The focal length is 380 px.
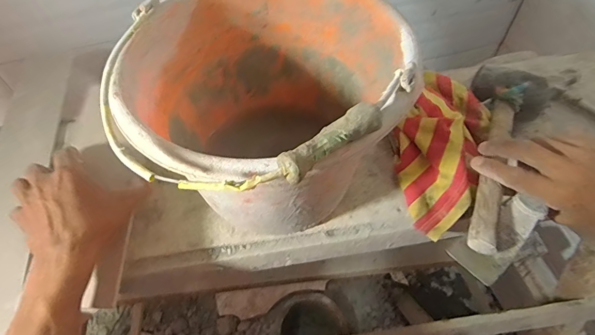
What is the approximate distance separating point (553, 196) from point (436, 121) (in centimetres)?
14.2

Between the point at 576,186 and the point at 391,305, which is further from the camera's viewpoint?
the point at 391,305

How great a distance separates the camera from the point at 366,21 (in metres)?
0.411

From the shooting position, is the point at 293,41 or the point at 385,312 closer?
the point at 293,41

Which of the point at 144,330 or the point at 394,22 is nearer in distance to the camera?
the point at 394,22

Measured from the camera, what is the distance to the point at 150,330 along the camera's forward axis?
147.9 centimetres

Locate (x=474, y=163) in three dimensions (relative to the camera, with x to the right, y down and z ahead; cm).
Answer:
(19.6, -0.5, 42.8)

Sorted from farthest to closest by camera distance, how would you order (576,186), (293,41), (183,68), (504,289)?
(504,289) → (293,41) → (183,68) → (576,186)

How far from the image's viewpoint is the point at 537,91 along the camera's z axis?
503mm

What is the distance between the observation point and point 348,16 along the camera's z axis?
0.429 metres

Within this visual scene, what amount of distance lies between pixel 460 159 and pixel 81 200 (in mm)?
408

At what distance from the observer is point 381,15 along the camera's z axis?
0.393m

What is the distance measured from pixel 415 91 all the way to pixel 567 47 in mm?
901

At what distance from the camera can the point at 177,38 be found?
41.1 cm

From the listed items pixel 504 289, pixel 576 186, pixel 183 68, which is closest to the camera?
pixel 576 186

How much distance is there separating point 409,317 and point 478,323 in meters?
0.817

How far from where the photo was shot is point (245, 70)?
499 millimetres

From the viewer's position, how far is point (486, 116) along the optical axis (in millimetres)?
499

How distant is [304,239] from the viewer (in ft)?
1.484

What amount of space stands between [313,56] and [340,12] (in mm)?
67

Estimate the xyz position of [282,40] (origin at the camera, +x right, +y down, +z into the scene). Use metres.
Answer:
(-0.019, -0.160, 0.480)

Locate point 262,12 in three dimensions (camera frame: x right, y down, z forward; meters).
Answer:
(-0.042, -0.185, 0.456)

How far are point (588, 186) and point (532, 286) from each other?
70.9 cm
